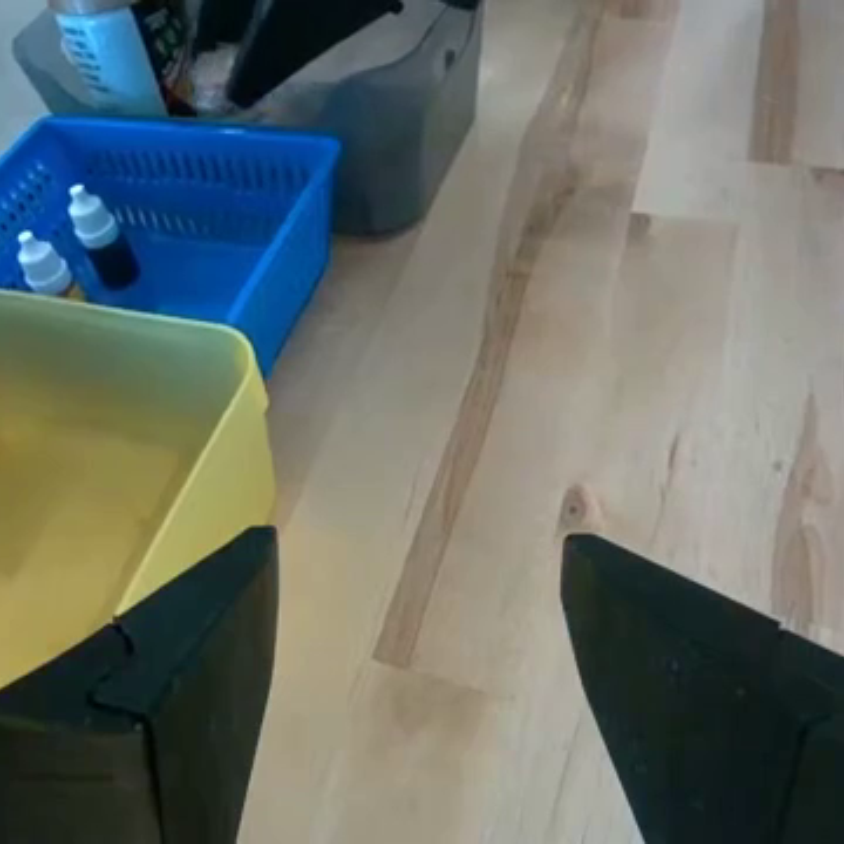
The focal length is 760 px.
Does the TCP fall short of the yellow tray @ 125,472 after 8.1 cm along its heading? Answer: Yes
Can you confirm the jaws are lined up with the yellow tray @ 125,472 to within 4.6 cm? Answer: No
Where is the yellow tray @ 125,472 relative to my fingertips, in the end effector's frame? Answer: Left: 9.7 cm, down: 5.8 cm, forward: 16.8 cm
